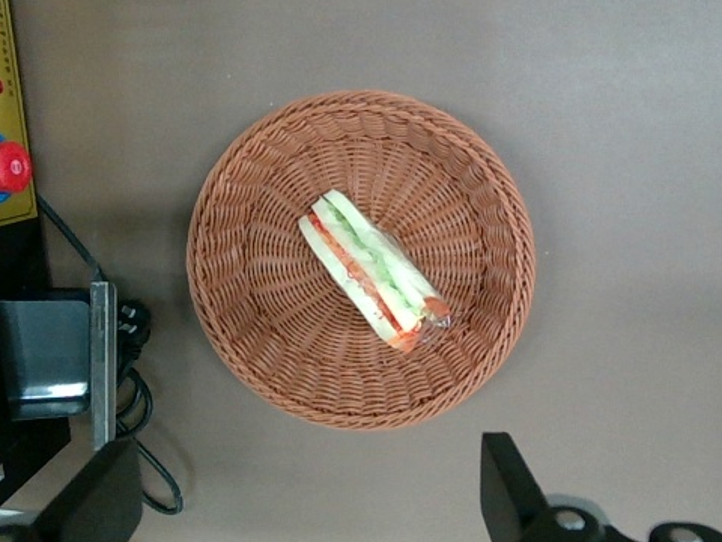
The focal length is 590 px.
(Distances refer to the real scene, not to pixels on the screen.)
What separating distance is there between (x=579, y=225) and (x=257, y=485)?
1.354 feet

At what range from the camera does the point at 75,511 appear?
11.6 cm

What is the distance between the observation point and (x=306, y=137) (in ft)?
1.611

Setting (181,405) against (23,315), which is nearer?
(23,315)

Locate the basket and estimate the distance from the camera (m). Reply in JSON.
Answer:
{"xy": [247, 328], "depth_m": 0.540}

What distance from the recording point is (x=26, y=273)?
53.9 cm

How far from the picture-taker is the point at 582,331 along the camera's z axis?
542 millimetres

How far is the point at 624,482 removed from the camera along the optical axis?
57.7 centimetres

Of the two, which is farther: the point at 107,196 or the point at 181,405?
the point at 181,405

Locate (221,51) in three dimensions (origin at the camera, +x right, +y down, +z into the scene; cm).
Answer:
(-12.1, -19.2, 50.9)

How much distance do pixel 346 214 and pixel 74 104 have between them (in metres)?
0.273

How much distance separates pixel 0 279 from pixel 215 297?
0.177 metres

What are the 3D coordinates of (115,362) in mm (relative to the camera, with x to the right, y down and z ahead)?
(-210, 77, 516)

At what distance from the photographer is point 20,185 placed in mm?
501

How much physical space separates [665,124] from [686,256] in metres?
0.122

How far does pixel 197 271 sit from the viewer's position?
50.1cm

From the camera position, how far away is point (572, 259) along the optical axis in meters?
0.525

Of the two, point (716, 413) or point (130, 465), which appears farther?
point (716, 413)
